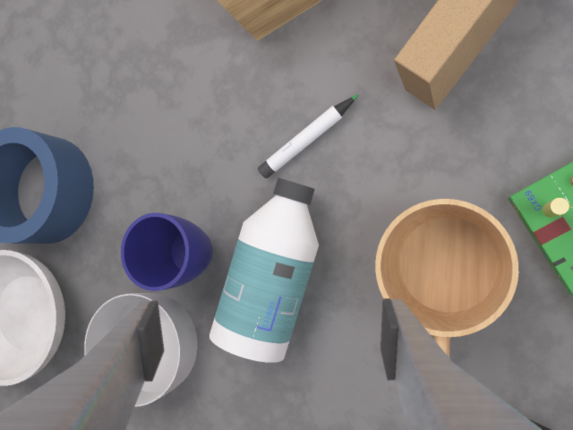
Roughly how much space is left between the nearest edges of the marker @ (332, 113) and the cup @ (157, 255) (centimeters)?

6.8 cm

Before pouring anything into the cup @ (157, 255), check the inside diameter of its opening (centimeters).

5.4 cm

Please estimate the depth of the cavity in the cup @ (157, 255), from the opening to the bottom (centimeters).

5.8 cm

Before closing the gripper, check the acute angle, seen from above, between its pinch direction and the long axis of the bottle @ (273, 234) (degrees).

71°

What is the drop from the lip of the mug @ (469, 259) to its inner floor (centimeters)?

6.9 cm

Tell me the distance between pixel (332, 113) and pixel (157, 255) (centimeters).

19.1 cm

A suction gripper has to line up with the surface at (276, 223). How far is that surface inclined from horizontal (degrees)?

34°

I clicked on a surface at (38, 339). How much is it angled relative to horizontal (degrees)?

0°

